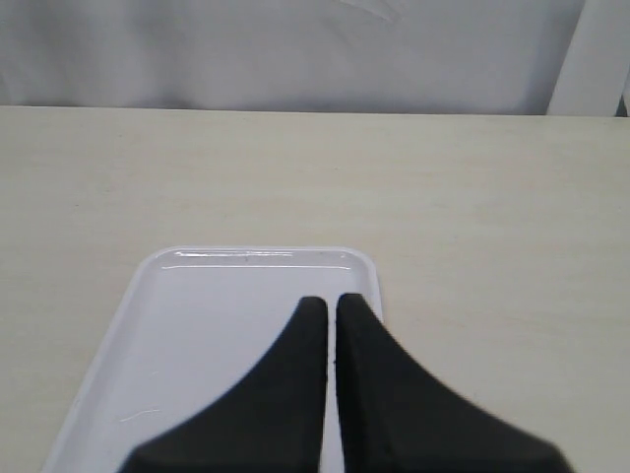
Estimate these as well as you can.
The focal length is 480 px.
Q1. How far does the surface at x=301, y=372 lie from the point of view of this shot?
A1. ~7.9 cm

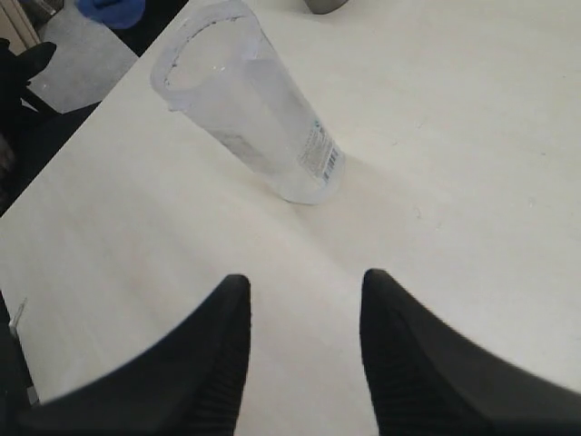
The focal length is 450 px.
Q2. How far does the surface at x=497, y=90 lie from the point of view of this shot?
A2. ~37.2 cm

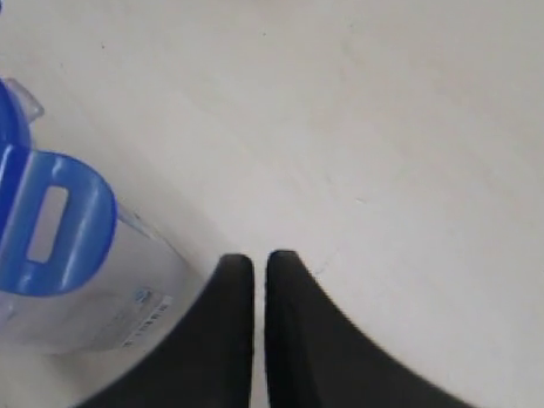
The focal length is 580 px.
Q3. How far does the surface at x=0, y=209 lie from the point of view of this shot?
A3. ~14.1 cm

